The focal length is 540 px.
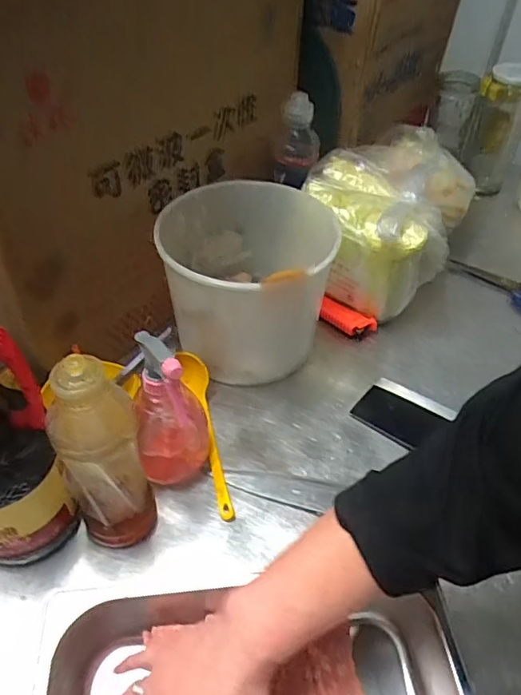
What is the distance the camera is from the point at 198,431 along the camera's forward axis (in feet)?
1.94

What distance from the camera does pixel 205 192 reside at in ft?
2.20

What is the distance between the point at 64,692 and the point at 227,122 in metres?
0.65

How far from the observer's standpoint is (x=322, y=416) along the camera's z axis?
0.65 m

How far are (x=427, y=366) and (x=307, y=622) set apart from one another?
0.43 meters

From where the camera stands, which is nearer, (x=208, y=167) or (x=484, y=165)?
(x=208, y=167)

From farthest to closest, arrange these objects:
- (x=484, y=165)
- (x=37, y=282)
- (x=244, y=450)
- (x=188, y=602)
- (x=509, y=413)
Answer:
(x=484, y=165)
(x=244, y=450)
(x=37, y=282)
(x=188, y=602)
(x=509, y=413)

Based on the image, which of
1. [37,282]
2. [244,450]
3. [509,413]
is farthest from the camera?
[244,450]

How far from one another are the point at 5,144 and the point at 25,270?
125mm

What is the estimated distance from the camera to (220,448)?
0.61 metres

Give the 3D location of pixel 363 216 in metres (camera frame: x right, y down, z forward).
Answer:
(0.128, -0.162, 0.670)

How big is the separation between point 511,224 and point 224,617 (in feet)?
2.67

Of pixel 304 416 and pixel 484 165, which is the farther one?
pixel 484 165

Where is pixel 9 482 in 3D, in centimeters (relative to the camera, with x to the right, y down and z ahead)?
(-20.0, 10.8, 43.2)

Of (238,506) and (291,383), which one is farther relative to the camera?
(291,383)

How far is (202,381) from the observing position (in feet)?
2.13

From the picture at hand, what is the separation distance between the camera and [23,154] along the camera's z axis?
47.6 cm

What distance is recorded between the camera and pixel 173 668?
379 millimetres

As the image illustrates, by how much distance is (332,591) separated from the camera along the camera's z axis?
35.3 cm

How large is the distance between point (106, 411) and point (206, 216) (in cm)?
36.4

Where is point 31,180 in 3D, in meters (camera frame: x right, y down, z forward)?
(-0.209, -0.152, 0.494)

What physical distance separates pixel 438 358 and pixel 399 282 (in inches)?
4.62

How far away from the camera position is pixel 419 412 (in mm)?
649
